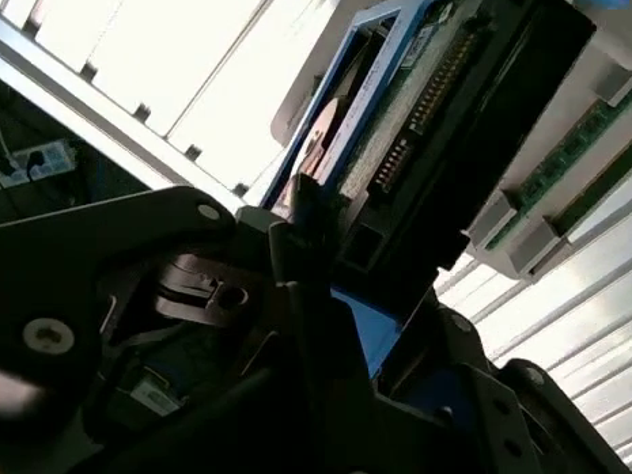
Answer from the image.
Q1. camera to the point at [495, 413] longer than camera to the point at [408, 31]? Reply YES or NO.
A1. NO

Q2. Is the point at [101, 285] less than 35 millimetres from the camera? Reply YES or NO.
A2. NO

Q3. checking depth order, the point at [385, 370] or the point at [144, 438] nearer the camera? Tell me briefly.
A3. Looks like the point at [144, 438].

